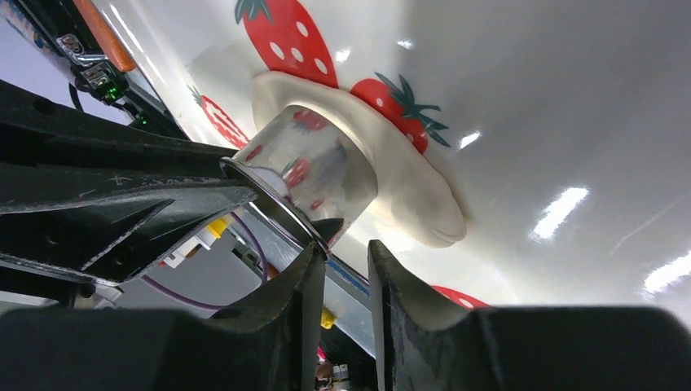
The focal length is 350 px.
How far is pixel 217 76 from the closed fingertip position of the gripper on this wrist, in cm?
11.9

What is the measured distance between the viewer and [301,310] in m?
0.076

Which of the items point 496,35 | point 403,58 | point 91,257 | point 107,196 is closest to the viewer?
point 496,35

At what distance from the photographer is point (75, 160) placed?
141mm

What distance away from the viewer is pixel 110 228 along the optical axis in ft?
0.489

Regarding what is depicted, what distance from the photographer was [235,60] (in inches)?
6.41

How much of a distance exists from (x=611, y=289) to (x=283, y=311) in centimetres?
9.3

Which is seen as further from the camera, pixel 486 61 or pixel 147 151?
pixel 147 151

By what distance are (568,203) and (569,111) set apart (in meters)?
0.028

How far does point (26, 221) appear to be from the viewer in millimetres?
135

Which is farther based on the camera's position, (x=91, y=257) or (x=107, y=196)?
(x=91, y=257)

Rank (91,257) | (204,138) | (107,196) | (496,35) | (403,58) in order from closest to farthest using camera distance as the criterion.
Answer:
(496,35), (403,58), (107,196), (91,257), (204,138)

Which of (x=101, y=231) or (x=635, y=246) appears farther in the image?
(x=101, y=231)

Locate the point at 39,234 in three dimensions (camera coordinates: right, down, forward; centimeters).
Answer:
(-12.3, 1.4, 13.8)

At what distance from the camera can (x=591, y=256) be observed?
9.6 cm

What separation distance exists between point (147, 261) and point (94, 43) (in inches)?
9.17

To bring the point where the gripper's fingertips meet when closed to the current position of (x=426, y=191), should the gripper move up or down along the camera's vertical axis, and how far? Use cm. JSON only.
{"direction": "up", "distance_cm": 2.1}

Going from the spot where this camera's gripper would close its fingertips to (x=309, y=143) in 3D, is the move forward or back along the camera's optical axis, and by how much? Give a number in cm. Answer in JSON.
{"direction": "back", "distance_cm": 1.8}

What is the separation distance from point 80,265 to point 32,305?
1.07 inches

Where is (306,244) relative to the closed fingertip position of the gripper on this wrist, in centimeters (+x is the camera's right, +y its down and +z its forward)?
(-1.6, 0.0, -0.8)

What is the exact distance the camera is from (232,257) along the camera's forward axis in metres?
2.222

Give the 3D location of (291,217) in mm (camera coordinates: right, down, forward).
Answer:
(-21, 6, 132)

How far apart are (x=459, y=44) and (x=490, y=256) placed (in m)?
0.083

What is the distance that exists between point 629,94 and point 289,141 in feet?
0.331

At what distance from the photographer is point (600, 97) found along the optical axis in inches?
2.57

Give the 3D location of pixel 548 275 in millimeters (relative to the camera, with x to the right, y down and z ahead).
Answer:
(66, 25, 115)

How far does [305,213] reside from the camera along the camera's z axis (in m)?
0.128
